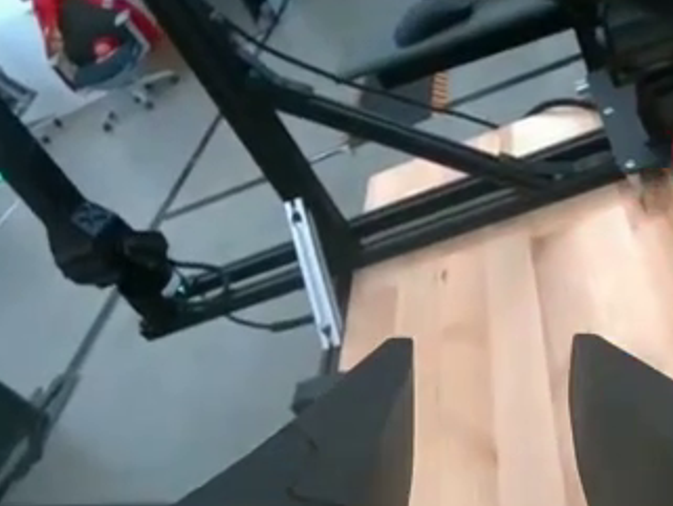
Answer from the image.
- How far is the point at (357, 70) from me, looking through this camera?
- It's 101.0 centimetres away.
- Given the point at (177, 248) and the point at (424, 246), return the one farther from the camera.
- The point at (177, 248), it's more distant.
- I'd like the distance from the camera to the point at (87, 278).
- It's roughly 77.5 centimetres from the lens.
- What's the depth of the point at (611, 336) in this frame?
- Approximately 50.1 centimetres.
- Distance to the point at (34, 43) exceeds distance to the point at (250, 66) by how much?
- I'd say 450.0 centimetres.
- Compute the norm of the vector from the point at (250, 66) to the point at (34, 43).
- Straight line: 511.5 centimetres.
